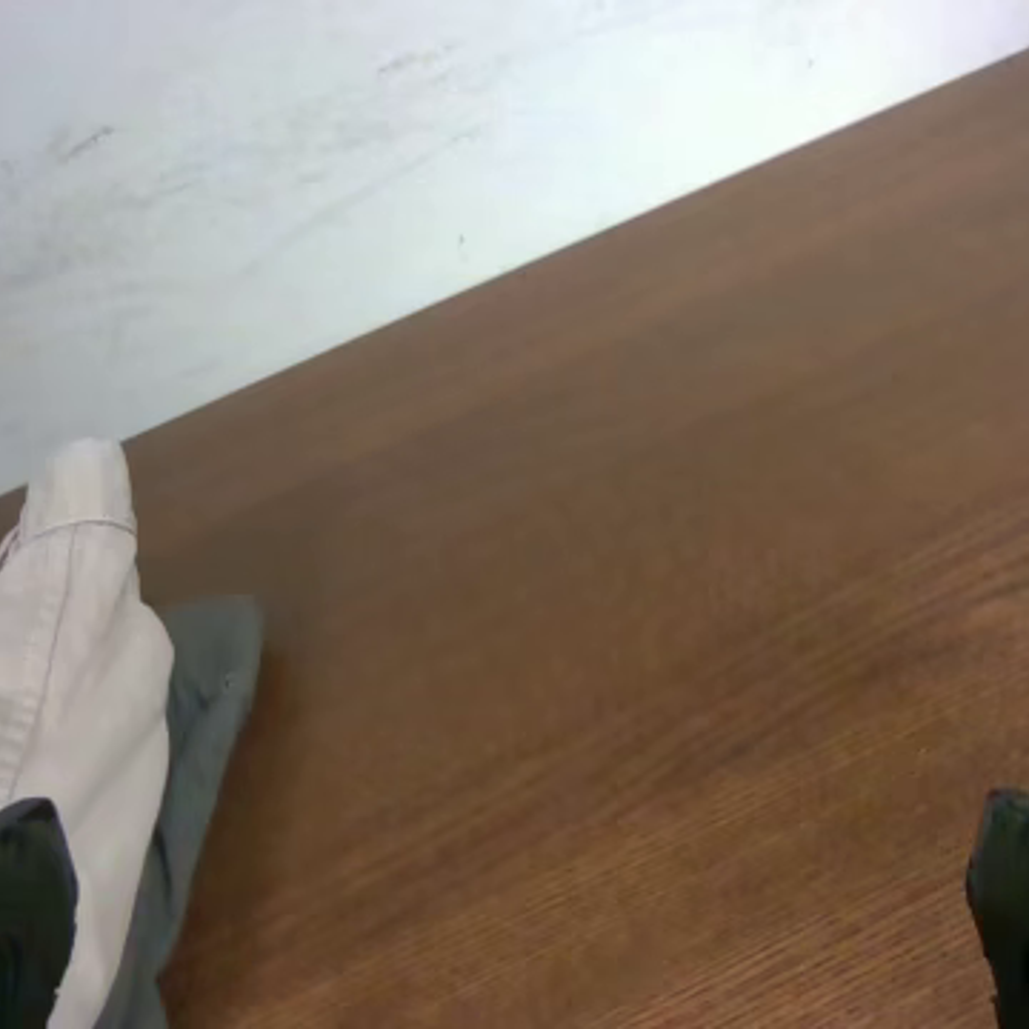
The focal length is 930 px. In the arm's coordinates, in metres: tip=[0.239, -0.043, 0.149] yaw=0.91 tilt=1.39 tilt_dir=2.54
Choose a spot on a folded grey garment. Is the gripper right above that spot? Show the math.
Folded grey garment: pixel (198, 713)
Where the gripper would land: below the image
Offset right in the image: about -0.170 m
Offset up in the image: about 0.173 m
Image right, in the arm's axes = (cos(yaw), sin(yaw)) = (cos(0.91), sin(0.91)) = (0.614, 0.790)
Image up, in the arm's axes = (-sin(yaw), cos(yaw)) = (-0.790, 0.614)
Move = offset right * image right + offset up * image up = -0.170 * (0.614, 0.790) + 0.173 * (-0.790, 0.614) = (-0.241, -0.028) m
New position = tip + move = (0.239, -0.043) + (-0.241, -0.028) = (-0.002, -0.071) m
Length of the move = sqrt((-0.241)^2 + (-0.028)^2) = 0.243 m
Lined up (within 0.02 m)? 0.243 >= 0.02, so no
